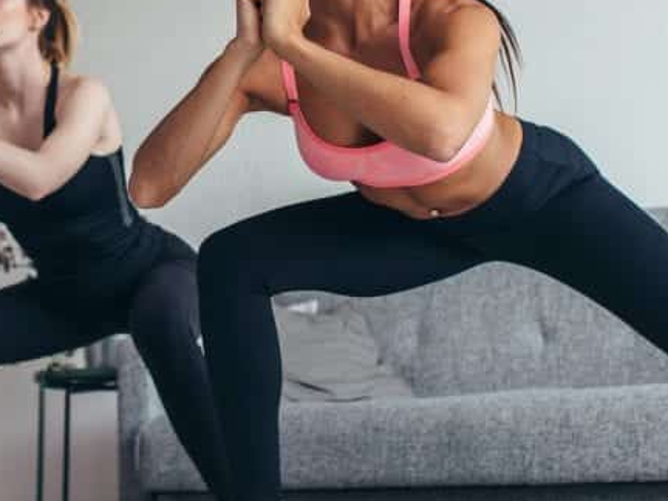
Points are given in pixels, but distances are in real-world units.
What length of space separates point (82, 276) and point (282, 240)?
936mm

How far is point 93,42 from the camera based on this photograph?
201 inches

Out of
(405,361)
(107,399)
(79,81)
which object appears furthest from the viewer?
(107,399)

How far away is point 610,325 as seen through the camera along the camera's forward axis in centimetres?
384

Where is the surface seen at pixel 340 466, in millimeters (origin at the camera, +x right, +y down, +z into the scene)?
(15, 445, 3456)

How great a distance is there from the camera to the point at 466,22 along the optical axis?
2210 millimetres

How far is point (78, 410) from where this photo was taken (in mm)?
4905

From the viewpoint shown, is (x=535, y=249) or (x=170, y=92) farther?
(x=170, y=92)

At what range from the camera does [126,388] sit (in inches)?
150

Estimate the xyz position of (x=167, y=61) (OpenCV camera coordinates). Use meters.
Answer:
(-0.50, -0.57, 4.95)

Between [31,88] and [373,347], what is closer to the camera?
[31,88]

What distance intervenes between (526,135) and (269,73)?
0.37 meters

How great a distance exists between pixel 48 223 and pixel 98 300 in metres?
0.18

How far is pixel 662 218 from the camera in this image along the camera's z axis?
3881mm

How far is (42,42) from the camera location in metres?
3.47

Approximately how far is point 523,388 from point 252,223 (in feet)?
5.17

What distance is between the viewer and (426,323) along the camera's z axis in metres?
4.10

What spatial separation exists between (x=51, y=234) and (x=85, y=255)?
77mm

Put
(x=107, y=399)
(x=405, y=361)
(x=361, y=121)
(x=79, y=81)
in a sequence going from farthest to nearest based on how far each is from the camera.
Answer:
(x=107, y=399), (x=405, y=361), (x=79, y=81), (x=361, y=121)

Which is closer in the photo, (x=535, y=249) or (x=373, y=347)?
(x=535, y=249)

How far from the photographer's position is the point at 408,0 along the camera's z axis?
2303 mm

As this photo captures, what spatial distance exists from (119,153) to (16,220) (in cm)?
27

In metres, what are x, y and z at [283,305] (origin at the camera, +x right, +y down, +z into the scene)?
(-0.13, 0.14, 4.29)
